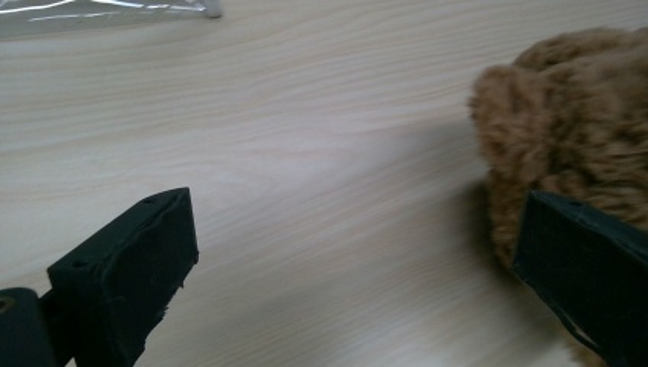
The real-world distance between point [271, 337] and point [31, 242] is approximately 119 millimeters.
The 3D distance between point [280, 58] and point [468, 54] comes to 166 millimeters.
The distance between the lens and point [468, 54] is 285 millimeters.
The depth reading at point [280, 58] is 234 millimeters.
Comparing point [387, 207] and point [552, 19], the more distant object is point [552, 19].
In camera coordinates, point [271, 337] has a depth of 155 millimeters.
